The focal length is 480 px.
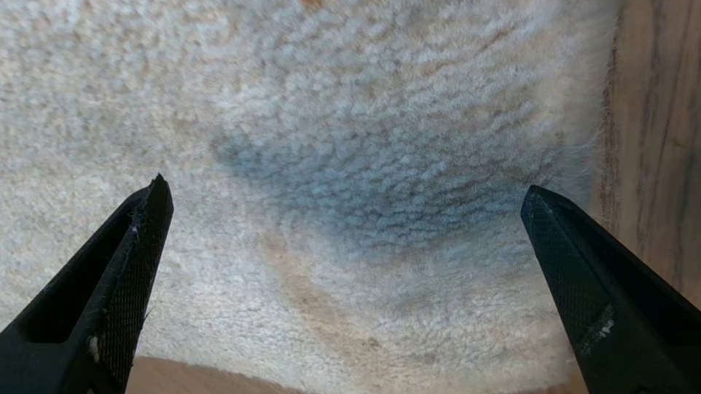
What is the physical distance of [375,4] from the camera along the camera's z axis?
103 mm

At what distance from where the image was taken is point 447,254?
15.2 cm

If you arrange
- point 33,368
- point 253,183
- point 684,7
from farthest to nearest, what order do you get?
point 253,183
point 684,7
point 33,368

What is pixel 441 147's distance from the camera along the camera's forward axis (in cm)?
12.5

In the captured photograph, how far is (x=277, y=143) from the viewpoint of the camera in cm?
13.1

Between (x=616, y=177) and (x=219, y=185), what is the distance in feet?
0.382

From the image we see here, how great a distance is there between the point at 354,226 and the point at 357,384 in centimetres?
11.4

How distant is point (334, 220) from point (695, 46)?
0.095 m

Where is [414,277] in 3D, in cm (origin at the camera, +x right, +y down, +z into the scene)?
(2.1, 2.7, 16.1)

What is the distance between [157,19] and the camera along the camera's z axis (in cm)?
11.2

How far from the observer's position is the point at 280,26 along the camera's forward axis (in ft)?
0.352

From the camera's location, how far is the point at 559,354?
206 mm

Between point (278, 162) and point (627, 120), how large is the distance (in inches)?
3.53

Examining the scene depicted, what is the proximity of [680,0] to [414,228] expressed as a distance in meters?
0.078

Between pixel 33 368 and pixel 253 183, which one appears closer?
pixel 33 368

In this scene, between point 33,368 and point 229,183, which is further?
point 229,183

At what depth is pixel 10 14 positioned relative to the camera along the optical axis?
118mm

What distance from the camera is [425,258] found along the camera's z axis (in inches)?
6.05

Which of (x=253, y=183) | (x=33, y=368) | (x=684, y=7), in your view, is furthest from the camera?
(x=253, y=183)

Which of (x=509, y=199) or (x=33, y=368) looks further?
(x=509, y=199)

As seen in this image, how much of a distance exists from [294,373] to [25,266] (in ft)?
0.499

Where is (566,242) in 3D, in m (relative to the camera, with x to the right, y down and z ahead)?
(0.045, 0.010, 0.104)

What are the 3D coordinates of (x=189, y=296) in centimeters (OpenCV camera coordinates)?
(-7.7, 4.7, 22.1)
